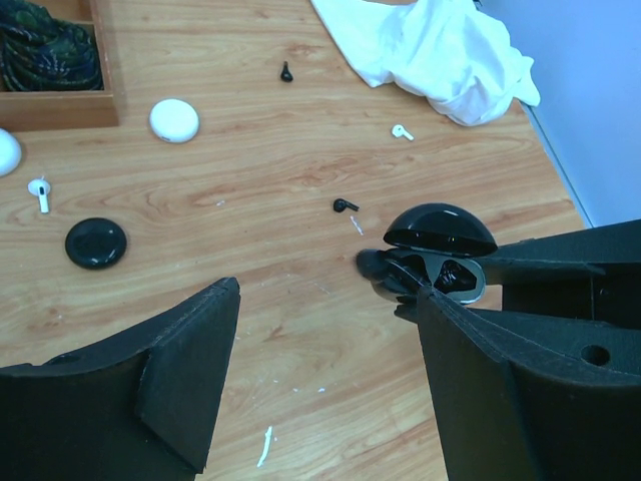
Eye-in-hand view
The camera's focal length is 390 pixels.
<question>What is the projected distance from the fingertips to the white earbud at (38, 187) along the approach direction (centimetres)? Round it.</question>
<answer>Around 18 cm to go.</answer>
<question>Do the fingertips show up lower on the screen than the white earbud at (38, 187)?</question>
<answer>Yes.</answer>
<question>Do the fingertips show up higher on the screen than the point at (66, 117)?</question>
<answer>No.</answer>
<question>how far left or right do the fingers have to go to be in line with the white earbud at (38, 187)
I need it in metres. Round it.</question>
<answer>0.27 m to the left, approximately.</answer>
